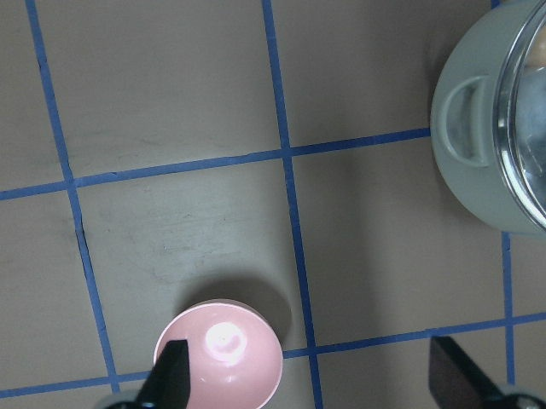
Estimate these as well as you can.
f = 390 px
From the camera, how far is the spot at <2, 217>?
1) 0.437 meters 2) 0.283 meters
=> 1)
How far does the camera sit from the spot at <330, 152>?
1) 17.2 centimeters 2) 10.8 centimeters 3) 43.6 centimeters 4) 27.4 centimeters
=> 3)
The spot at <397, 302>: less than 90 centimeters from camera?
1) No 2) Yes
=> 2)
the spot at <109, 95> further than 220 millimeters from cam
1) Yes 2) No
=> 1)
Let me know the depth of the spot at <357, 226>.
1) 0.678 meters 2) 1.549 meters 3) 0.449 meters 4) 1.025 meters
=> 3)
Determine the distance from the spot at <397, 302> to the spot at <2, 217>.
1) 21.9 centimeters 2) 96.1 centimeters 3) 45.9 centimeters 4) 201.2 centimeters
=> 3)
